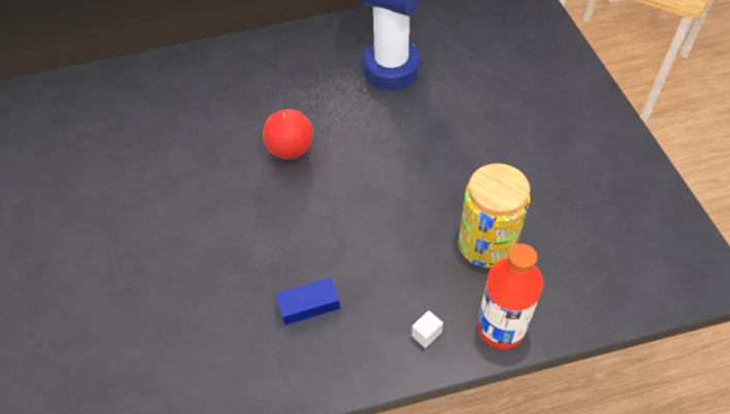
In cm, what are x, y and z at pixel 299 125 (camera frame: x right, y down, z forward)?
(-10.0, -12.3, 100.4)

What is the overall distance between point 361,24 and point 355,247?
1.604 feet

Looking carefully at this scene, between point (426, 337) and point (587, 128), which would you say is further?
point (587, 128)

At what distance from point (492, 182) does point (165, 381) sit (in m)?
0.487

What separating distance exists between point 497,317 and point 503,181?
6.71 inches

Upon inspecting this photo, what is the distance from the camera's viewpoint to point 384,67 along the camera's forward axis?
111.6 centimetres

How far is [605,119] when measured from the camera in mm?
1075

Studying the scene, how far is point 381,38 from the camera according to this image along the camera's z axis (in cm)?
107.2

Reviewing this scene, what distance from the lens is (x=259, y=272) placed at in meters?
0.932

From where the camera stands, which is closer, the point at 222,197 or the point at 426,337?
the point at 426,337

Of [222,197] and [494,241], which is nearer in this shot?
[494,241]

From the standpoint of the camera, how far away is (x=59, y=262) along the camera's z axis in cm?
95.4

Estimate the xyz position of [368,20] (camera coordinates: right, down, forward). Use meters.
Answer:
(0.006, -0.349, 1.243)

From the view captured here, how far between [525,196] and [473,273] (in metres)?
0.150

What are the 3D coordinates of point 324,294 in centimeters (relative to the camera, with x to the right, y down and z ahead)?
(-5.3, 11.6, 88.0)

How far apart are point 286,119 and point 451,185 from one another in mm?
268

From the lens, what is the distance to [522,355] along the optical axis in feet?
2.778

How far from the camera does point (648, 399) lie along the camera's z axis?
175.7 cm

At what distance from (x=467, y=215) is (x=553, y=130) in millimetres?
298

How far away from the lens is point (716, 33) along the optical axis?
8.425 ft

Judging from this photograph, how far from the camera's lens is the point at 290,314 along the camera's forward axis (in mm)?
864
